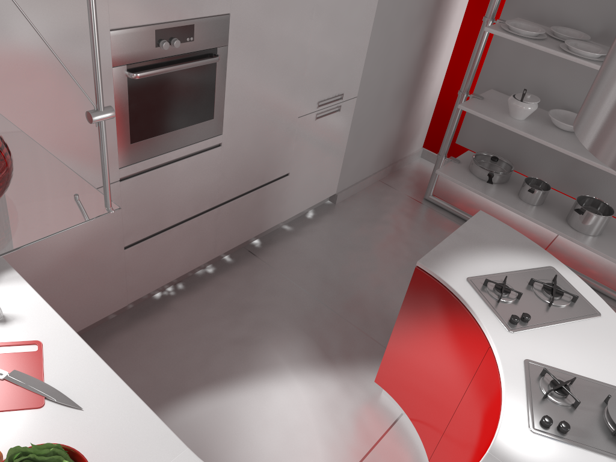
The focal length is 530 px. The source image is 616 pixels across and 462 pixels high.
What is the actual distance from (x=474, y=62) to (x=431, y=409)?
2397mm

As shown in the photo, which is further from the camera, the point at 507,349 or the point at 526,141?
the point at 526,141

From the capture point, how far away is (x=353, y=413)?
8.50ft

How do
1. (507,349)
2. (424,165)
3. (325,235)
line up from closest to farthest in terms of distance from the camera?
(507,349)
(325,235)
(424,165)

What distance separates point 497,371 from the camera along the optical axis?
1.81 meters

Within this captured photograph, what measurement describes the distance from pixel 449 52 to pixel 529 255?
2.52m

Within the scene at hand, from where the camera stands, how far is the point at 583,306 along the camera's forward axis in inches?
83.0

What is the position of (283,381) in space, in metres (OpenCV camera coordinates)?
(-0.12, 0.75, 2.68)

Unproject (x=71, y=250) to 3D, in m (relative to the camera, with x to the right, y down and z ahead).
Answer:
(-1.04, 0.09, 2.34)

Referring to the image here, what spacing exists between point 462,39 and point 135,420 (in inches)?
153

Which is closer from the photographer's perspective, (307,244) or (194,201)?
(194,201)

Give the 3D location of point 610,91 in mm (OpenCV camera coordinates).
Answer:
(758, -350, 1335)

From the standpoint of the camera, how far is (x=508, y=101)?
3.75 metres

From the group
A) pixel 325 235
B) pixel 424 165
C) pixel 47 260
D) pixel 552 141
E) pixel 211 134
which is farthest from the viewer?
pixel 424 165

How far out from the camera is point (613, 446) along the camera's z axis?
1597 millimetres

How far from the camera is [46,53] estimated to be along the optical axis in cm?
183

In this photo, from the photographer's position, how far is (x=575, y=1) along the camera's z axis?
3.40 m

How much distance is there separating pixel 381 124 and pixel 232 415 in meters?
2.44

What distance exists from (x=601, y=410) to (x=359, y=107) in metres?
2.48

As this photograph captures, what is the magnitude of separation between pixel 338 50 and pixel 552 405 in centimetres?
225

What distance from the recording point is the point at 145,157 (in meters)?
2.40

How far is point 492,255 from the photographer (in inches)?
90.4

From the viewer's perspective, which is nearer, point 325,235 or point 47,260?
point 47,260
